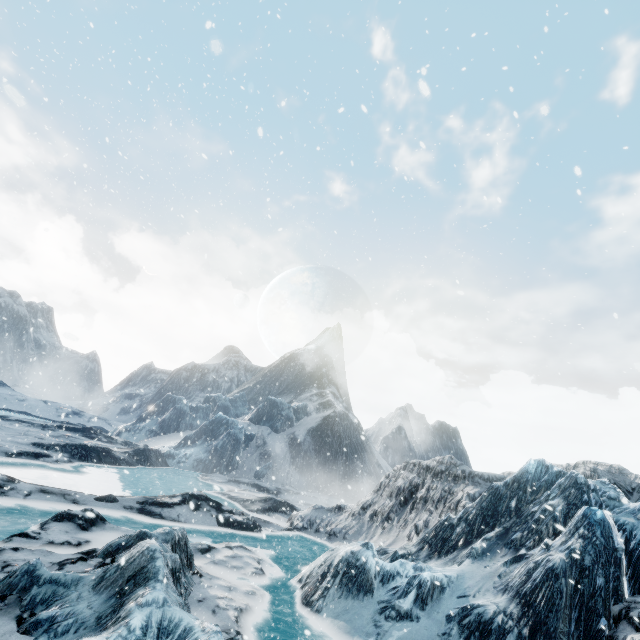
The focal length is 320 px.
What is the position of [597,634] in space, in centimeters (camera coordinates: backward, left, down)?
(-686, -594, 674)

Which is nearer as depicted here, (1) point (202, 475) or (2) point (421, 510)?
(2) point (421, 510)

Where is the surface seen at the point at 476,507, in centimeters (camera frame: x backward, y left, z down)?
(-1164, -569, 682)

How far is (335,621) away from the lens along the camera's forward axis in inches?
290

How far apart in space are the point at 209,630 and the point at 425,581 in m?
5.98

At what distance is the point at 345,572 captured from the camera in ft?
27.2

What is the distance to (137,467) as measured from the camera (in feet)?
79.7

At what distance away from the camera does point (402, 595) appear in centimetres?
805

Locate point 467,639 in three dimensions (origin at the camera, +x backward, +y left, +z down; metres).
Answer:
(-7.10, -3.27, 7.09)

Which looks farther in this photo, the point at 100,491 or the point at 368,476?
the point at 368,476

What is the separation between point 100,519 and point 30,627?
6096 millimetres

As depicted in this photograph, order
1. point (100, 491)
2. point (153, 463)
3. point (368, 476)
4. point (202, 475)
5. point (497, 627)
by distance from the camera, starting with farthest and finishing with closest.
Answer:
1. point (368, 476)
2. point (202, 475)
3. point (153, 463)
4. point (100, 491)
5. point (497, 627)

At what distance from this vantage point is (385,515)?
1623 cm

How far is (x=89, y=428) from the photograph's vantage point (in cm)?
3209

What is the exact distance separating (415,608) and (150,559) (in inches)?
250

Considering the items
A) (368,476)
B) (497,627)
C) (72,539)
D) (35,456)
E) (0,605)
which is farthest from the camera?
(368,476)

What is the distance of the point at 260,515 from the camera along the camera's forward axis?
58.2ft

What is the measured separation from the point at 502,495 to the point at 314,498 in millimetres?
22152

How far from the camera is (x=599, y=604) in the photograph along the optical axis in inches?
286

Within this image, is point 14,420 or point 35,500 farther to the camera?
point 14,420

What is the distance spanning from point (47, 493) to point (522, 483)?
17128 millimetres

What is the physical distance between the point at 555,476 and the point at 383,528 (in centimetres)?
808

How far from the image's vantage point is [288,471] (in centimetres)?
3522
